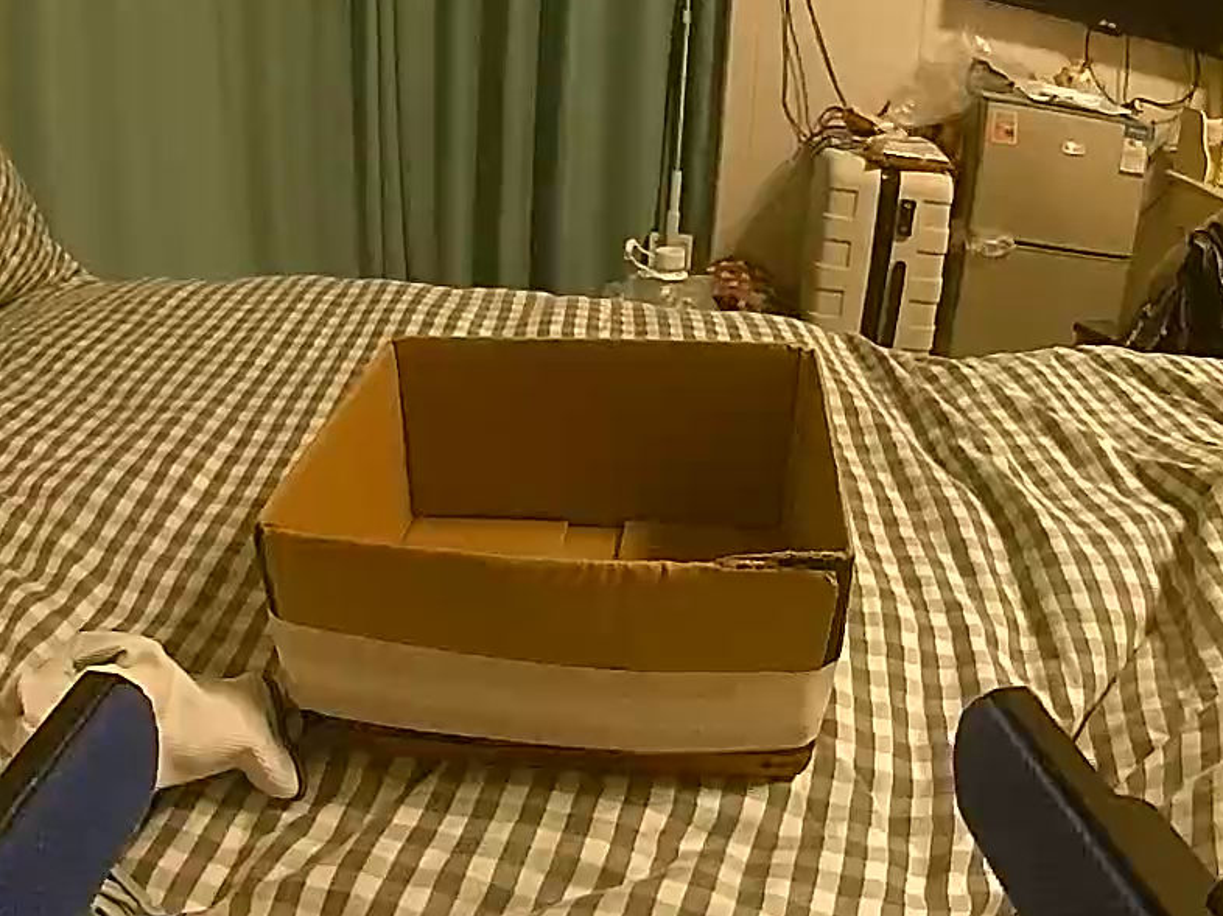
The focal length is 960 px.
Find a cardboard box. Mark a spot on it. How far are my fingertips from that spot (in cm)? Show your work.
Where the fingertips would meet: at (568, 671), depth ≈ 12.9 cm
Cardboard box: at (529, 596), depth ≈ 32.4 cm
Ahead = object depth - fingertip depth = 32.4 - 12.9 = 19.5 cm
Right of the fingertips ≈ -1.1 cm
Down from the fingertips ≈ 2.8 cm
Total distance = √(ahead² + right² + down²) = √(19.5² + (-1.1)² + 2.8²) = 19.7 cm
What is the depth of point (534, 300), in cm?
80.4
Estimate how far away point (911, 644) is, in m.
0.439
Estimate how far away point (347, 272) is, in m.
2.445
